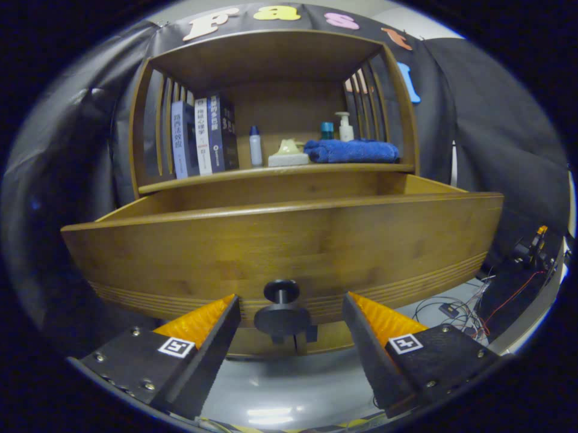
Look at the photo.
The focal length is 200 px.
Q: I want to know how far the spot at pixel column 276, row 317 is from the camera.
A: Roughly 119 millimeters.
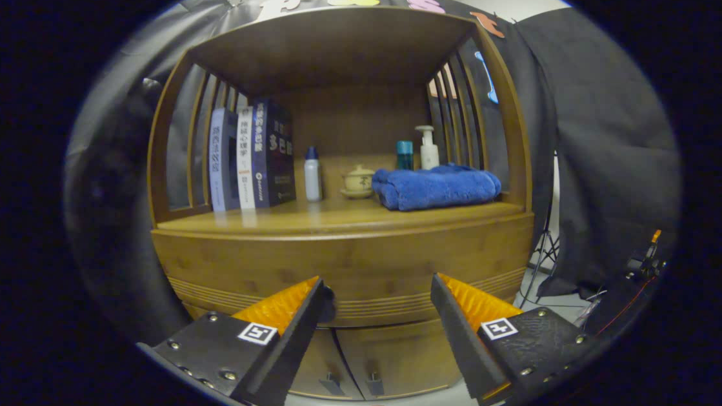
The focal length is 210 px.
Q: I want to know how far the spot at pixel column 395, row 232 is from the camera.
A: Roughly 204 millimeters.
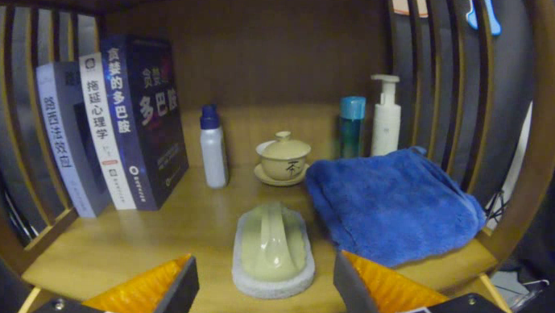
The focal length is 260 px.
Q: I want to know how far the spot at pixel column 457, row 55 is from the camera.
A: Roughly 242 millimeters.
